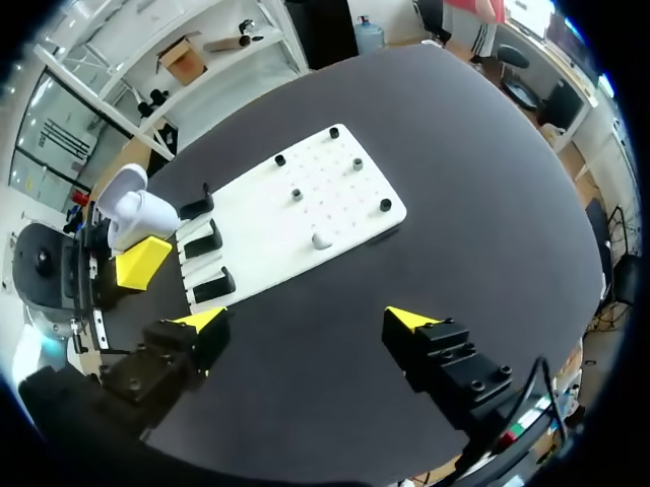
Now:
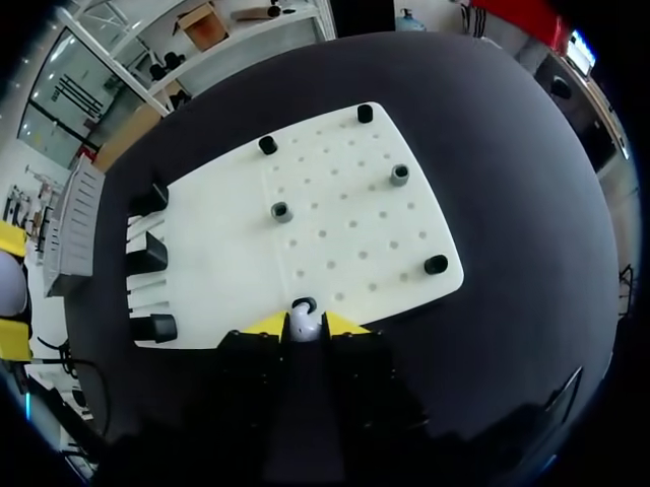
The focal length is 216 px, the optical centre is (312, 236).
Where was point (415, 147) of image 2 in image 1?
[366, 146]
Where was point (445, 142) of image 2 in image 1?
[386, 139]
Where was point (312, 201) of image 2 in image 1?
[312, 187]
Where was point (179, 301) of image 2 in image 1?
[234, 265]
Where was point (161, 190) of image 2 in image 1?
[210, 197]
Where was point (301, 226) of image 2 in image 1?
[308, 201]
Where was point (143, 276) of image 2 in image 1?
[202, 257]
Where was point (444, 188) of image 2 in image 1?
[387, 166]
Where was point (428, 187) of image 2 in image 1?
[375, 167]
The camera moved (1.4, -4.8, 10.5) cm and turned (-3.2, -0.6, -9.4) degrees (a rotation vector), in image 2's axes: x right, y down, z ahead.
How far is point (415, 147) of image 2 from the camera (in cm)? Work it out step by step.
Same point in image 1: (366, 146)
Lens distortion: too large to triangulate
Estimated depth ≈ 14.2 cm
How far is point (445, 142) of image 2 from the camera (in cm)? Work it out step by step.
Same point in image 1: (386, 139)
Lens distortion: too large to triangulate
Estimated depth ≈ 13.8 cm
